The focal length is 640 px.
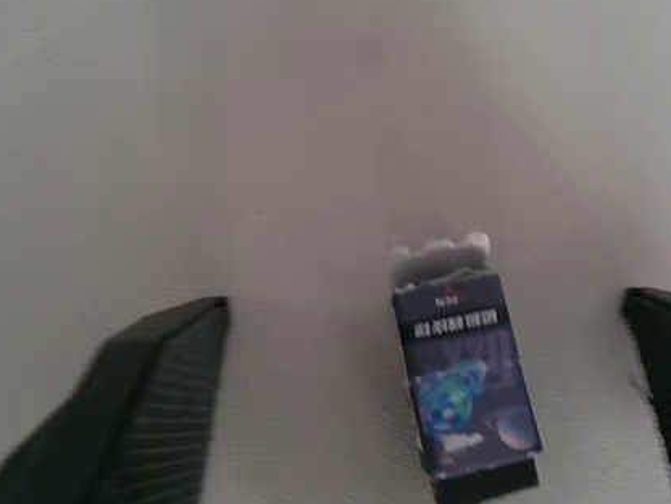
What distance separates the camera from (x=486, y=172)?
105mm

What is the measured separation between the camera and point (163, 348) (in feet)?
0.244

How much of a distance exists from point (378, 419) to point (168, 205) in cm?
4.8

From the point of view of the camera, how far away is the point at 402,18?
11.0cm

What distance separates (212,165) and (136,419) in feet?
0.167

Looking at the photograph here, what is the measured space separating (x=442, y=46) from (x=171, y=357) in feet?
0.228

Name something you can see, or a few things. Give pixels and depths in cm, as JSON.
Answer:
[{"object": "small dark stub", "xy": [463, 390], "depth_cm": 8.6}]

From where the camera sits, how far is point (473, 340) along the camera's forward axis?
8.7 cm

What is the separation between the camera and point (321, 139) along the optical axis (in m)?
0.106

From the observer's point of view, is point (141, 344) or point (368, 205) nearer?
point (141, 344)

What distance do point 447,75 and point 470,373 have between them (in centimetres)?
5.2

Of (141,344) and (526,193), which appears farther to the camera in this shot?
(526,193)

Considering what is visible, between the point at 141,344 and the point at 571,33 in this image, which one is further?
the point at 571,33

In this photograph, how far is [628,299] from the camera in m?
0.097

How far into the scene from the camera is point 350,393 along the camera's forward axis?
0.098 m

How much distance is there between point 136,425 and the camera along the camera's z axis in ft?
0.214

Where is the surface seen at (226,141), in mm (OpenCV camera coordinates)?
(-18, -18, 106)

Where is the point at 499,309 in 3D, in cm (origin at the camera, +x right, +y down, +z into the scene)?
(2.3, 0.8, 8.8)
